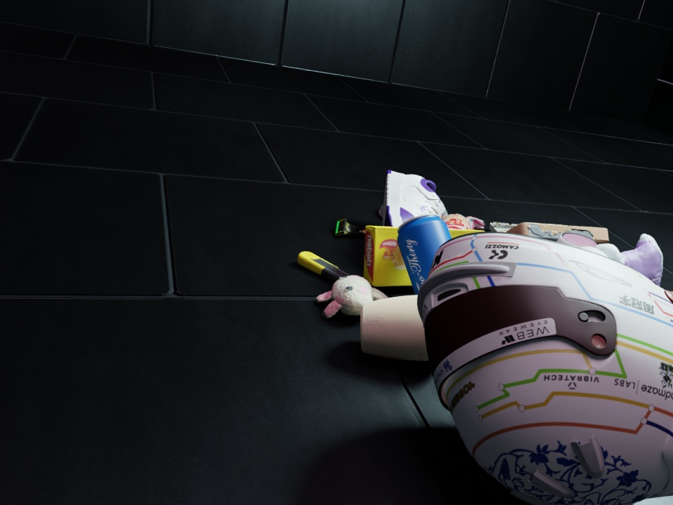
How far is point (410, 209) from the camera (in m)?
1.290
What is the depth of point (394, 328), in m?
0.797
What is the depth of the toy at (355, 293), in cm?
91.7
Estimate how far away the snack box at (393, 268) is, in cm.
103.6
